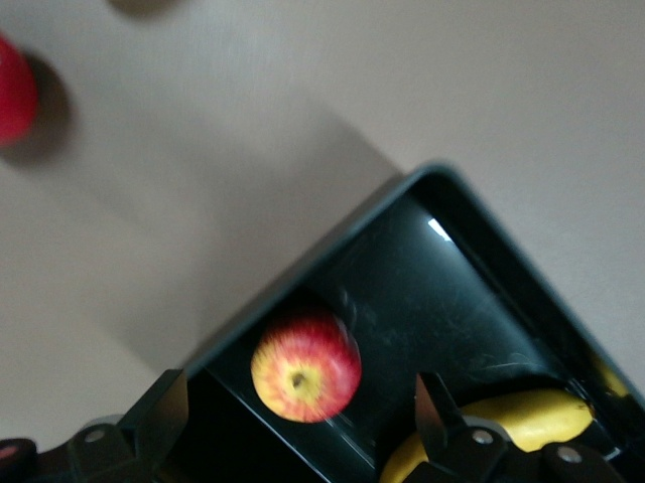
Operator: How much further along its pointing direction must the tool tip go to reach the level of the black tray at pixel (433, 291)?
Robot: 134 millimetres.
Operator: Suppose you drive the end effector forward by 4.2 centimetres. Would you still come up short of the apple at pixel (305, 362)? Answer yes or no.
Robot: Yes.
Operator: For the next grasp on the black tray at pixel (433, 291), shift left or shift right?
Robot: Right.
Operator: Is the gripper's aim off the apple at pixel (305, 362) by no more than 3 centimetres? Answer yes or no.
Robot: Yes.
